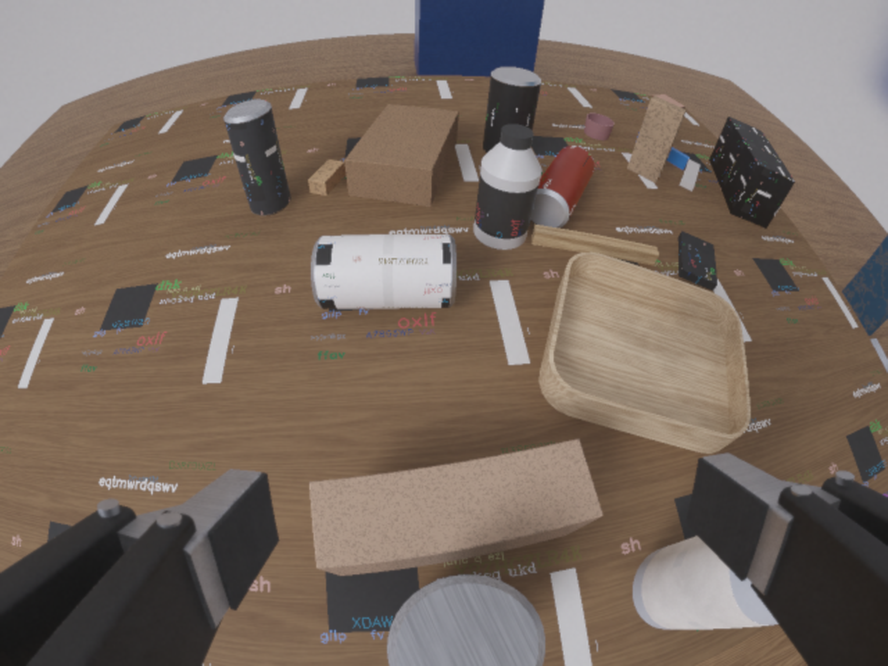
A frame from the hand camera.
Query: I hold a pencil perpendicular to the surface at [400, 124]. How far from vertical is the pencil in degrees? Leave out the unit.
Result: 0
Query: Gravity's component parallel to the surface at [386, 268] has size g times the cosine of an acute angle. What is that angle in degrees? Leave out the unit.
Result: 51
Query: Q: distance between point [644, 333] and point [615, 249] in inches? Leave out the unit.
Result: 4
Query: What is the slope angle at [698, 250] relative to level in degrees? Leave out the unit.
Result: 0
